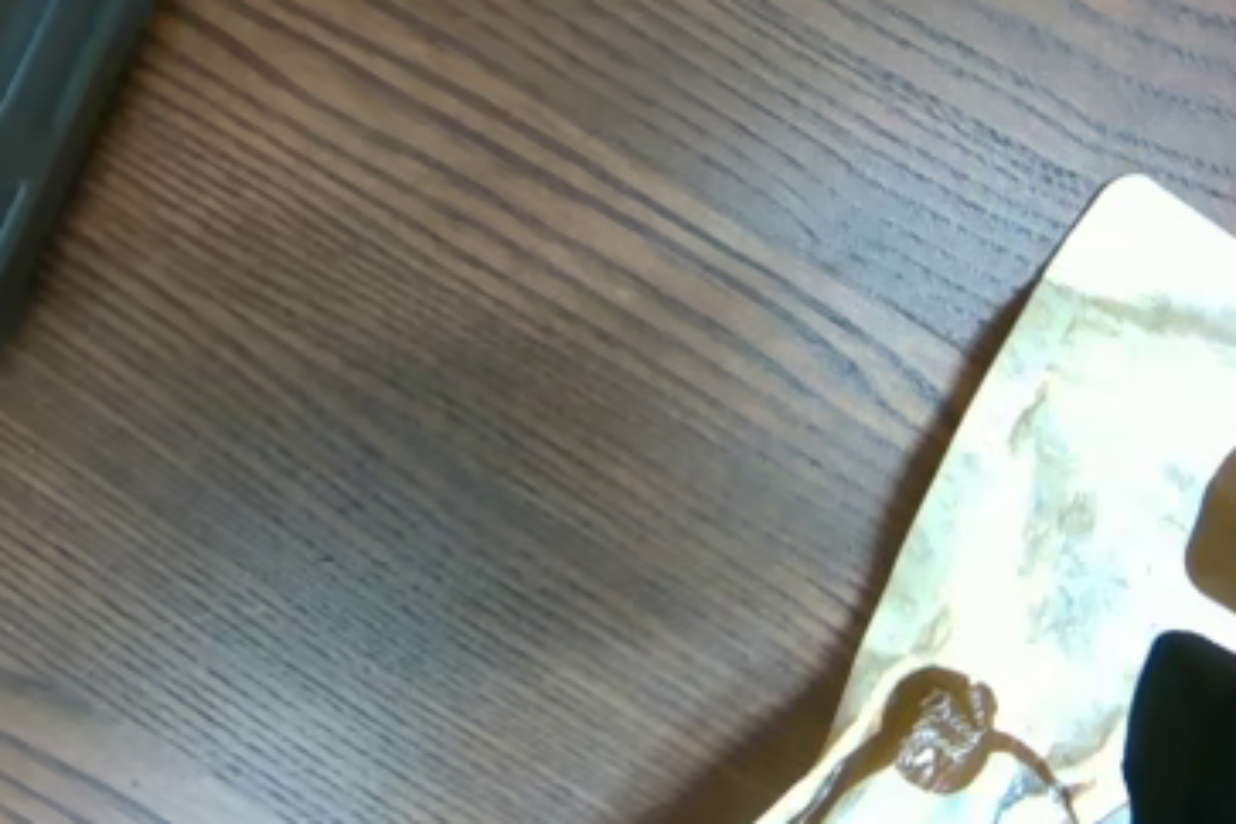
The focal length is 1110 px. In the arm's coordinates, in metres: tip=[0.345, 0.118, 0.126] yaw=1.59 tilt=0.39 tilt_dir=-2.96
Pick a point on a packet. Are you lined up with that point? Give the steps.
Packet: at (1230, 478)
Spot straight below the gripper: (565, 427)
Gap right in the picture ≈ 0.123 m
Gap up in the picture ≈ -0.003 m
Picture right, in the arm's axes = (cos(yaw), sin(yaw)) = (cos(1.59), sin(1.59)) = (-0.019, 1.000)
Picture up, in the arm's axes = (-sin(yaw), cos(yaw)) = (-1.000, -0.019)
Move = gap right × picture right + gap up × picture up = 0.123 × (-0.019, 1.000) + (-0.003) × (-1.000, -0.019) = (0.001, 0.123) m
Goal = tip + move = (0.345, 0.118) + (0.001, 0.123) = (0.346, 0.241) m
Length of the move = √(0.001² + 0.123²) = 0.123 m
Lined up (within 0.02 m)? 0.123 ≥ 0.02, so no
